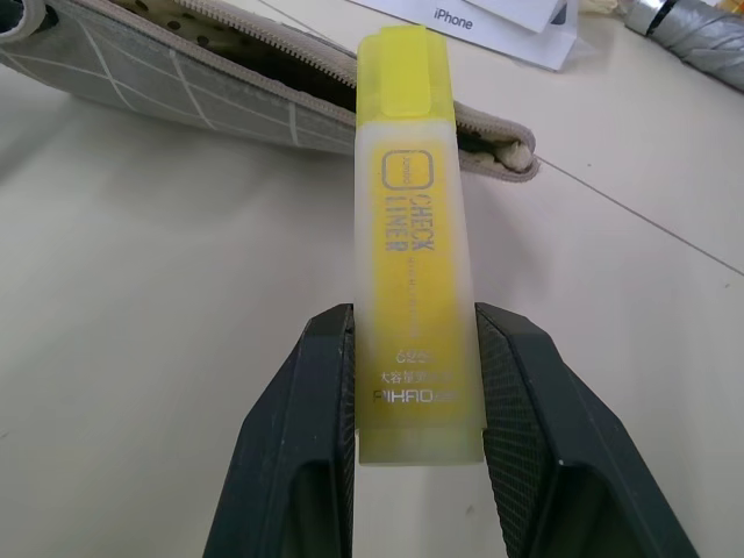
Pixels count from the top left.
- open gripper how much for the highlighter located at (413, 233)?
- 0.024 m
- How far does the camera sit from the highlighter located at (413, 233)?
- 0.098 m
